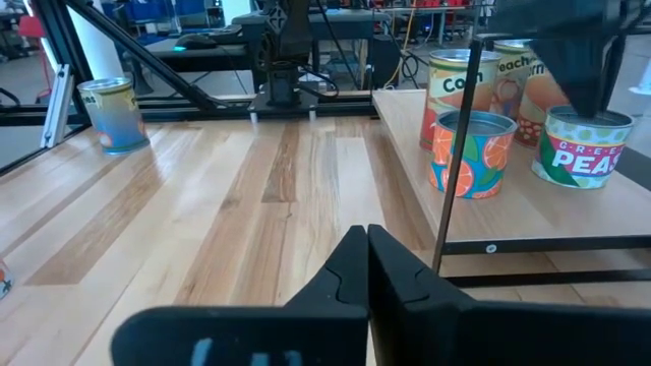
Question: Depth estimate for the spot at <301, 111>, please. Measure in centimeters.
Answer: Maybe 61.6 cm.

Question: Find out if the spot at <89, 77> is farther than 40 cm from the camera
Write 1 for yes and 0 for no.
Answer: 1

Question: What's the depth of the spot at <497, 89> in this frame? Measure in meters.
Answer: 0.405 m or so.

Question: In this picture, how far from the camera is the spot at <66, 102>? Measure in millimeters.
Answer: That's 566 mm.

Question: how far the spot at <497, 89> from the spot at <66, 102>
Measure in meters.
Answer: Just about 0.683 m.

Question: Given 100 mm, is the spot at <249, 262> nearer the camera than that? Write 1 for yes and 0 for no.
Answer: 0

